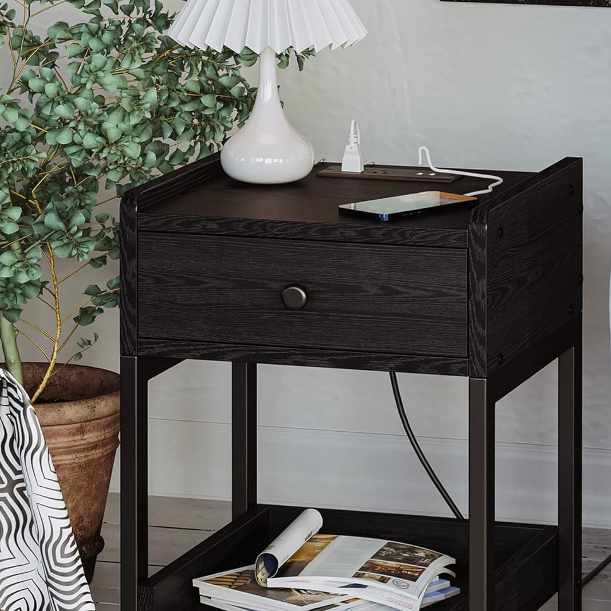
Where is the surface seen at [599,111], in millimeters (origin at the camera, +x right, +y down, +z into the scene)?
(512, -337, 4359)

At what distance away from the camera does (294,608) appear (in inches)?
133

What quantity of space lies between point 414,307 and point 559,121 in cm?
137

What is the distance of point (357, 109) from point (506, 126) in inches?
11.4

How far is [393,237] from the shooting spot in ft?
10.2

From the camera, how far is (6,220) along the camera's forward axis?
378 cm

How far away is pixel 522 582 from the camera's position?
3.50m

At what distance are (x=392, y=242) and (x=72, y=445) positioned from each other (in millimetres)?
1143

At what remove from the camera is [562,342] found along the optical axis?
3590mm

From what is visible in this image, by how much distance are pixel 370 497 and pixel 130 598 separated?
1.43 meters

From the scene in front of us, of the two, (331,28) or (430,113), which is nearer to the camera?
(331,28)

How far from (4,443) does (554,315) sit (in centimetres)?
88

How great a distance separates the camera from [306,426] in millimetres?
4791

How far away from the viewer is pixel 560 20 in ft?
14.2

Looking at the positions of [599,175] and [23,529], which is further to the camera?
[599,175]

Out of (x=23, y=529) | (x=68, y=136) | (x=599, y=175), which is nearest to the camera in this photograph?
(x=23, y=529)

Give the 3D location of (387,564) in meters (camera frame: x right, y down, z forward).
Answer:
(0.12, 0.37, 3.55)

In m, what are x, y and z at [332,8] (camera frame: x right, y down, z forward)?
(0.04, -0.41, 3.48)

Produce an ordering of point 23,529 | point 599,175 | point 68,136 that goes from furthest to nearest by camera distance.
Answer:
point 599,175 > point 68,136 > point 23,529

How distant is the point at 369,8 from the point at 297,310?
1.42 metres

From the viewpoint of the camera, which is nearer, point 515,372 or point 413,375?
point 515,372

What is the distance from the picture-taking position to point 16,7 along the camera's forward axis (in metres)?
4.74

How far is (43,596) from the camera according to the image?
312cm
